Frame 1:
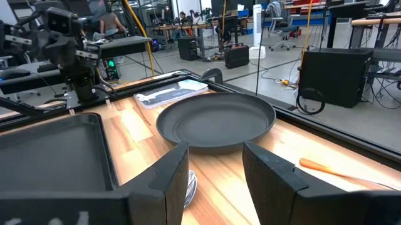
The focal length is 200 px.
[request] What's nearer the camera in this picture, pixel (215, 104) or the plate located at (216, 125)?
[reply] the plate located at (216, 125)
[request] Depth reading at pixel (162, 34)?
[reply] 602.4 cm
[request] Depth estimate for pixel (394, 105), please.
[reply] 213.5 cm
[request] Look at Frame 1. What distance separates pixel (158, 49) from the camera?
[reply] 643.7 cm
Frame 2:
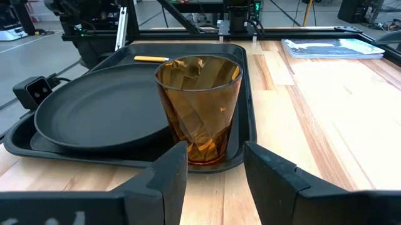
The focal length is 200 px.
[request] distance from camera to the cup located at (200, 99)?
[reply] 18.2 cm
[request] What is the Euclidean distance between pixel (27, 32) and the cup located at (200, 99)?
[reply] 591.9 cm
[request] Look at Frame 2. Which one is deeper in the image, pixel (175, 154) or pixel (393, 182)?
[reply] pixel (393, 182)
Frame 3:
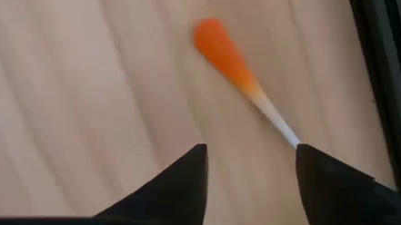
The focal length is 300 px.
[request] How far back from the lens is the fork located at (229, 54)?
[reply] 16.2 cm
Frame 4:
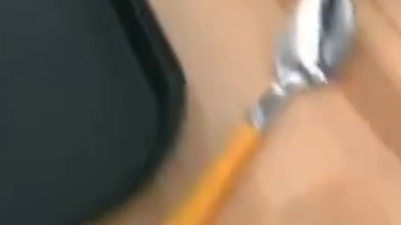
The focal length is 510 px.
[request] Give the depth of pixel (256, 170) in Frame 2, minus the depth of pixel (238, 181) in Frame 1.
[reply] -21.4 cm
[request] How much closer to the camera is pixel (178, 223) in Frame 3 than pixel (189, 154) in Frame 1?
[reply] 30.7 cm
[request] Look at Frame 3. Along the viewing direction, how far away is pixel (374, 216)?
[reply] 5.8 cm
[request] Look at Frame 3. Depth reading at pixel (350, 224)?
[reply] 6.7 cm
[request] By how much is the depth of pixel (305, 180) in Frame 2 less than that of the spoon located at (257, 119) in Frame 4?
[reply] 21.7 cm
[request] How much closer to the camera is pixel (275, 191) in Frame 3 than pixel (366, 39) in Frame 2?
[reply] 40.7 cm
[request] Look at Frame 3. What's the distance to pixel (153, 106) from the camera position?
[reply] 16.6 cm
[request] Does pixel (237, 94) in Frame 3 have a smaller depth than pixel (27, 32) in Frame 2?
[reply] yes
